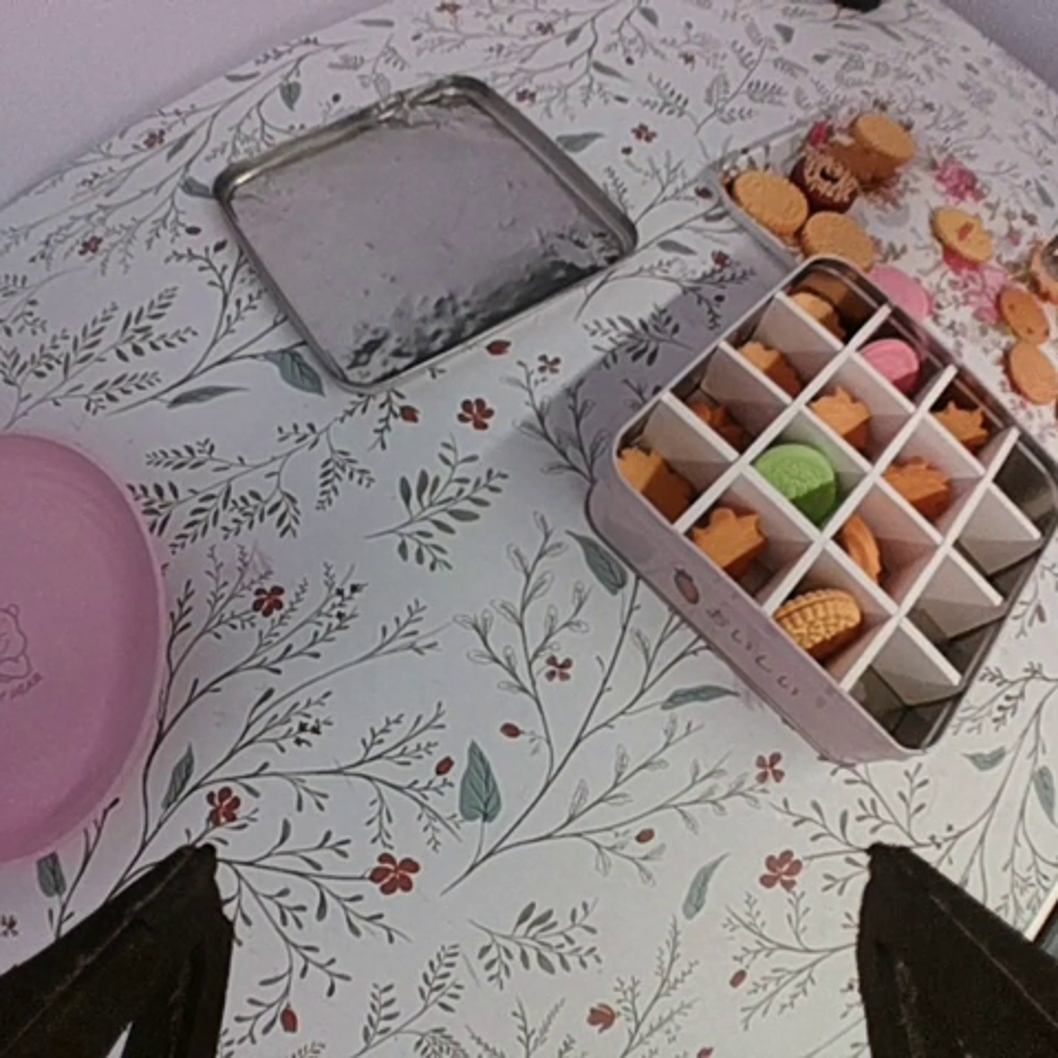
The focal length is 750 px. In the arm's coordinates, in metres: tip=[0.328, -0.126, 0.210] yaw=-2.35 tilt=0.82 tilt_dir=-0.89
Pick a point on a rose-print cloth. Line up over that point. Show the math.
Rose-print cloth: pixel (510, 825)
Where the gripper would land: (485, 830)
Error right in the picture ≈ 0.010 m
Error up in the picture ≈ 0.003 m
Picture right, in the arm's axes = (cos(yaw), sin(yaw)) = (cos(-2.35), sin(-2.35)) = (-0.703, -0.711)
Picture up, in the arm's axes = (-sin(yaw), cos(yaw)) = (0.711, -0.703)
Move = error right × picture right + error up × picture up = 0.010 × (-0.703, -0.711) + 0.003 × (0.711, -0.703) = (-0.005, -0.009) m
Goal = tip + move = (0.328, -0.126) + (-0.005, -0.009) = (0.323, -0.135) m
Distance to move = √((-0.005)² + (-0.009)²) = 0.010 m
Lined up already (within 0.02 m)? 0.010 < 0.02, so yes
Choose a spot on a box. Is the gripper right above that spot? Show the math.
Box: pixel (902, 662)
Where the gripper would land: (485, 830)
Error right in the picture ≈ 0.174 m
Error up in the picture ≈ 0.063 m
Picture right, in the arm's axes = (cos(yaw), sin(yaw)) = (cos(-2.35), sin(-2.35)) = (-0.703, -0.711)
Picture up, in the arm's axes = (-sin(yaw), cos(yaw)) = (0.711, -0.703)
Move = error right × picture right + error up × picture up = 0.174 × (-0.703, -0.711) + 0.063 × (0.711, -0.703) = (-0.078, -0.168) m
Goal = tip + move = (0.328, -0.126) + (-0.078, -0.168) = (0.250, -0.294) m
Distance to move = √((-0.078)² + (-0.168)²) = 0.185 m
Lined up (within 0.02 m)? 0.185 ≥ 0.02, so no
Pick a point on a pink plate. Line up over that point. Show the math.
Pink plate: pixel (1, 583)
Where the gripper would land: (485, 830)
Error right in the picture ≈ -0.231 m
Error up in the picture ≈ 0.091 m
Picture right, in the arm's axes = (cos(yaw), sin(yaw)) = (cos(-2.35), sin(-2.35)) = (-0.703, -0.711)
Picture up, in the arm's axes = (-sin(yaw), cos(yaw)) = (0.711, -0.703)
Move = error right × picture right + error up × picture up = -0.231 × (-0.703, -0.711) + 0.091 × (0.711, -0.703) = (0.227, 0.100) m
Goal = tip + move = (0.328, -0.126) + (0.227, 0.100) = (0.555, -0.026) m
Distance to move = √(0.227² + 0.100²) = 0.248 m
Lined up already (within 0.02 m)? 0.248 ≥ 0.02, so no
